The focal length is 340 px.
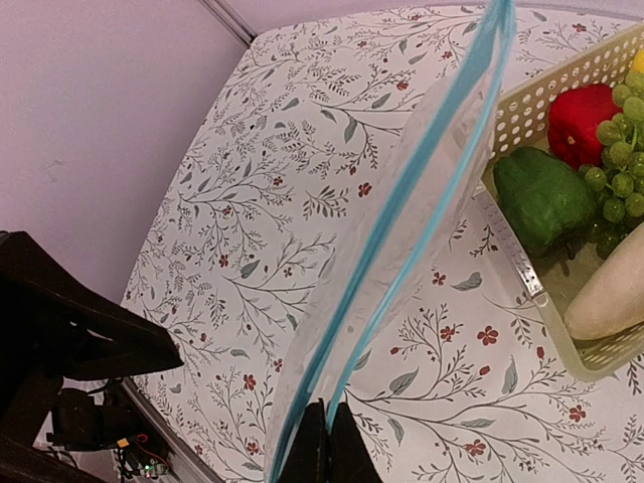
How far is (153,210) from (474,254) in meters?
0.58

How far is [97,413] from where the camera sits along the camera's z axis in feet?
1.19

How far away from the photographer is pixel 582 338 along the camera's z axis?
7.36 inches

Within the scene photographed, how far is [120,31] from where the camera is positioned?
467 millimetres

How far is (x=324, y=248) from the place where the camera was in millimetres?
370

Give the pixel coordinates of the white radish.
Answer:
(614, 291)

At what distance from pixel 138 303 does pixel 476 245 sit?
0.52m

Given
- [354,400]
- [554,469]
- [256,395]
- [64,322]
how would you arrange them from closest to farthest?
[64,322], [554,469], [354,400], [256,395]

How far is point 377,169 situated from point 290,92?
0.23 m

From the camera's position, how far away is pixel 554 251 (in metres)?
0.24

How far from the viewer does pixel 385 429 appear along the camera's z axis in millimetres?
270

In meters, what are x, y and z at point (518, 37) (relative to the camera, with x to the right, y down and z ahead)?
(0.244, -0.252, 0.330)

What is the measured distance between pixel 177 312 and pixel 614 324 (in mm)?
501

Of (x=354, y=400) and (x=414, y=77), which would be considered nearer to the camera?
(x=354, y=400)

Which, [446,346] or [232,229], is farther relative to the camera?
[232,229]

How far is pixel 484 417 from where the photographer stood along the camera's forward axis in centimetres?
23.4

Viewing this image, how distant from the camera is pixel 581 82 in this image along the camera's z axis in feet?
0.73

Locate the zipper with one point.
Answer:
(412, 183)

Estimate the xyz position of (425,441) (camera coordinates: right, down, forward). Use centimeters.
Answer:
(8.7, 17.2, 25.0)
